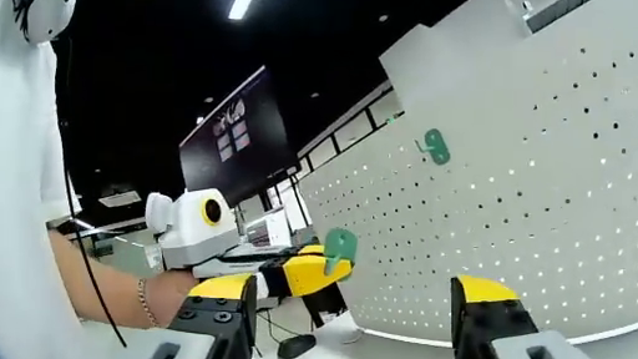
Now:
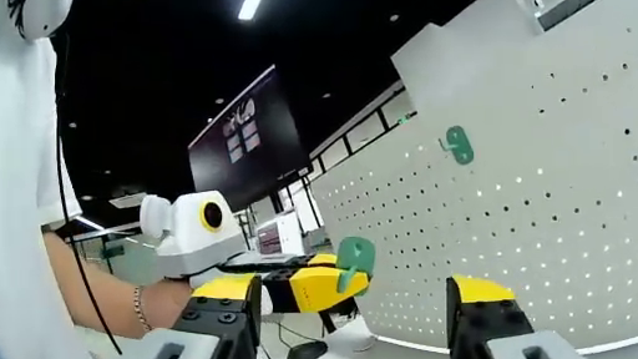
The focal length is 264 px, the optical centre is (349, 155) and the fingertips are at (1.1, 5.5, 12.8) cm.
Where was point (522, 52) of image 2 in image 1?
[508, 54]
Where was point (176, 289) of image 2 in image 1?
[179, 279]
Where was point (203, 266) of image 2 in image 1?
[204, 257]
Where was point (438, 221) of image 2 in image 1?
[417, 217]
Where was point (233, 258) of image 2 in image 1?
[231, 250]
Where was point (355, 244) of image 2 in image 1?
[340, 235]
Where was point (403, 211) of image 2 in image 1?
[385, 208]
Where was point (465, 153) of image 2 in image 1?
[442, 155]
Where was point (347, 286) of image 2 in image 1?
[332, 271]
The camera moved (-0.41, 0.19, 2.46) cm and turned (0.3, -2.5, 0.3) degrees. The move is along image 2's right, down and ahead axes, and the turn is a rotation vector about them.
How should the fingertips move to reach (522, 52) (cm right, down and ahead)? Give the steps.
Same point in image 1: (508, 54)
Lens distortion: too large to triangulate
Depth by eye ≈ 20.5 cm
Right of the camera ≈ 17.0 cm
Down from the camera ≈ -10.1 cm
From the fingertips = (right, down, depth) - fingertips = (17.0, -10.1, 20.5) - (1.1, 5.5, 12.8) = (15.9, -15.6, 7.7) cm
Would the fingertips close on that exact spot? no
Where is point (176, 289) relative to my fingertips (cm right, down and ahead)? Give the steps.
Same point in image 1: (179, 279)
Lens distortion: too large to triangulate
Depth by eye ≈ 14.8 cm
Right of the camera ≈ -13.1 cm
Down from the camera ≈ 10.2 cm
From the fingertips = (right, down, depth) - fingertips = (-13.1, 10.2, 14.8) - (1.1, 5.5, 12.8) = (-14.2, 4.7, 2.0) cm
Would the fingertips close on that exact spot? no
